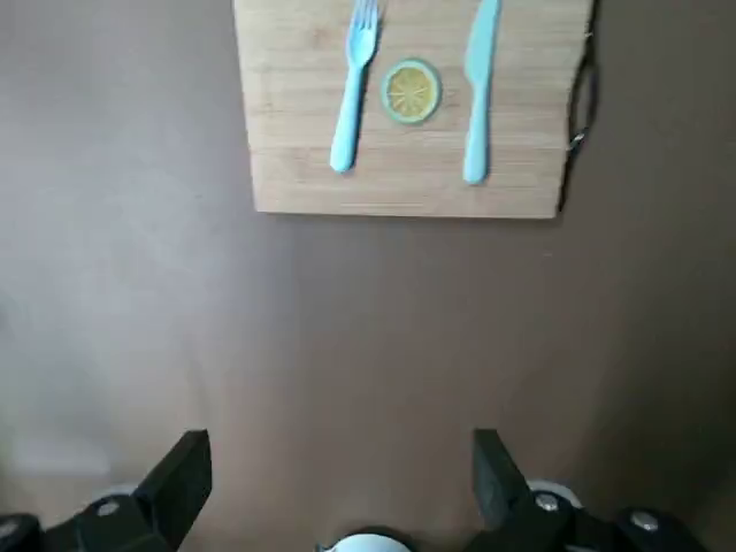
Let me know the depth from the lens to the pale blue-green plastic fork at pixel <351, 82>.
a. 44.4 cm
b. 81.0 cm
a. 44.4 cm
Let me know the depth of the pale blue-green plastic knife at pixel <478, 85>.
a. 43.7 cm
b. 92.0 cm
a. 43.7 cm
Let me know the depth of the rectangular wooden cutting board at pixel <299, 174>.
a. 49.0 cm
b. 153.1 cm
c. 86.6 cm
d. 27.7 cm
a. 49.0 cm
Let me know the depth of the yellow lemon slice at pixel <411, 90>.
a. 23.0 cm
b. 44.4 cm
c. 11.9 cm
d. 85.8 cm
b. 44.4 cm
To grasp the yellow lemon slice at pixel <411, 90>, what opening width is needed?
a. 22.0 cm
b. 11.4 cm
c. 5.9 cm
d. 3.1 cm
c. 5.9 cm
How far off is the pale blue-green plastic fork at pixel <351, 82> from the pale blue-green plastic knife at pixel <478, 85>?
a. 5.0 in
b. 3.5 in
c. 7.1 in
a. 5.0 in
